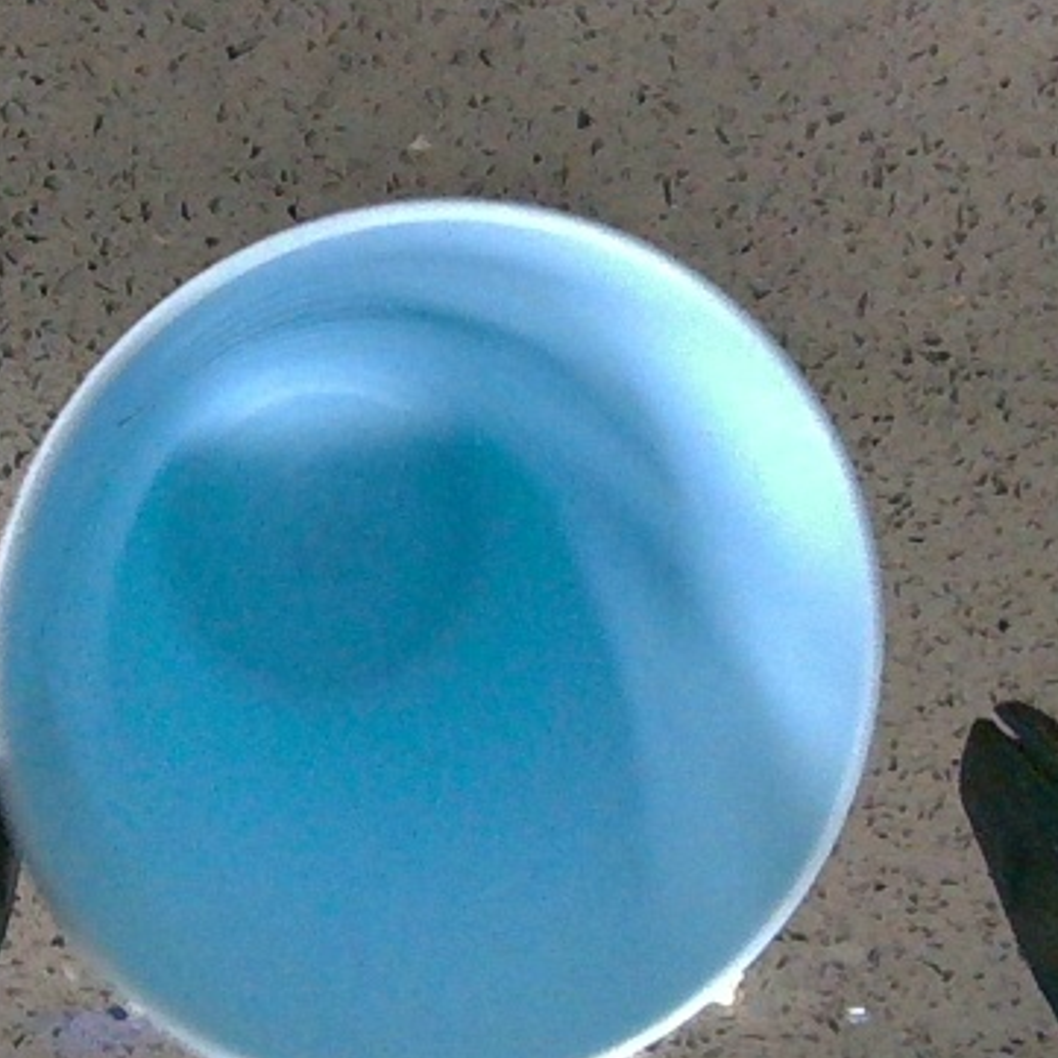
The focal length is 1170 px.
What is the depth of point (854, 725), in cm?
9.6
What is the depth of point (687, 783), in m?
0.112
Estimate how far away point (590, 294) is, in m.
0.106
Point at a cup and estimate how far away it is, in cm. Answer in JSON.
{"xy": [435, 619], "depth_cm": 17.4}
